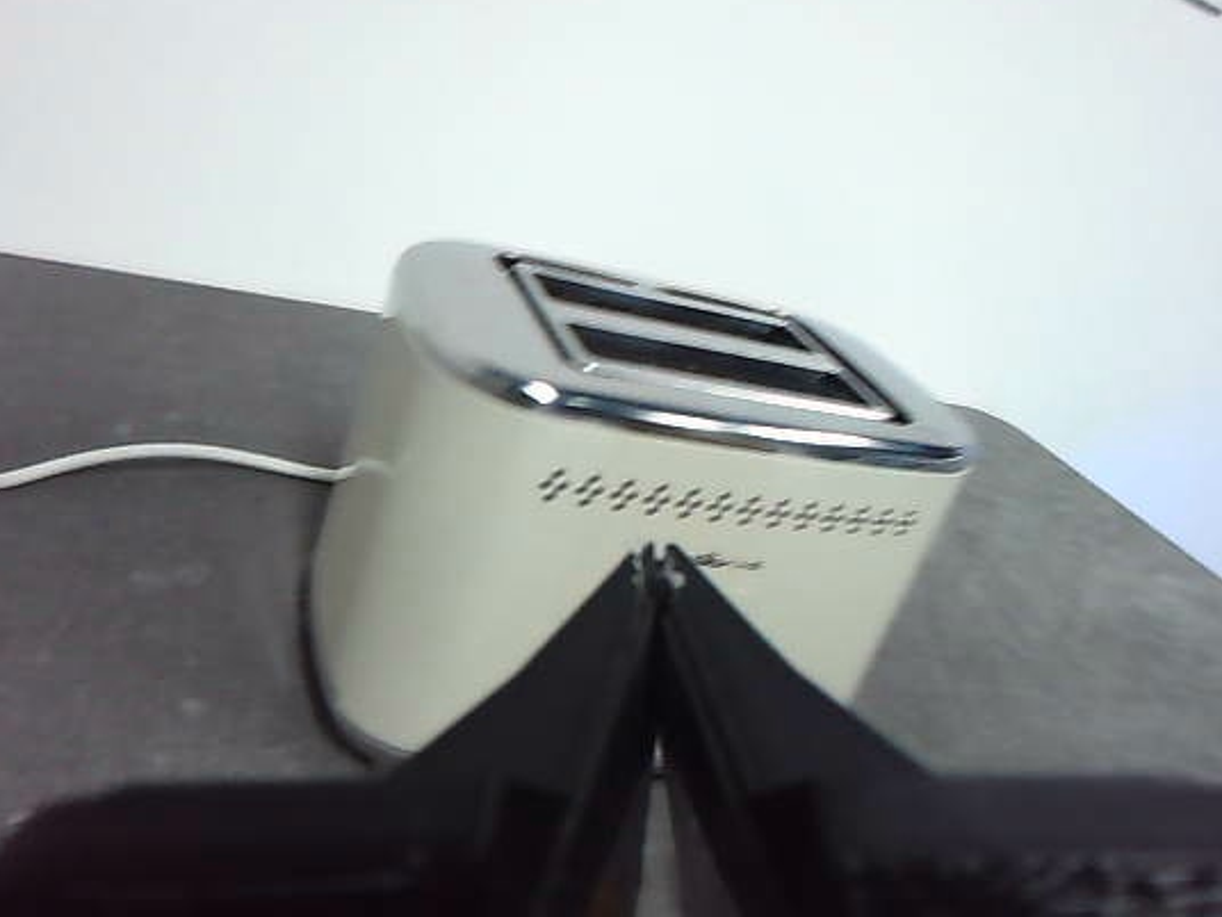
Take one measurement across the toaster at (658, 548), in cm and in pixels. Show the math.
True span ≈ 23.8 cm
Endpoints: (347, 479), (899, 602)
Span in the image = √((899 - 347)² + (602 - 479)²) = 566 px
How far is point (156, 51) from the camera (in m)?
0.671
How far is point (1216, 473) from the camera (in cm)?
141.6
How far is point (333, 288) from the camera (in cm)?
79.7
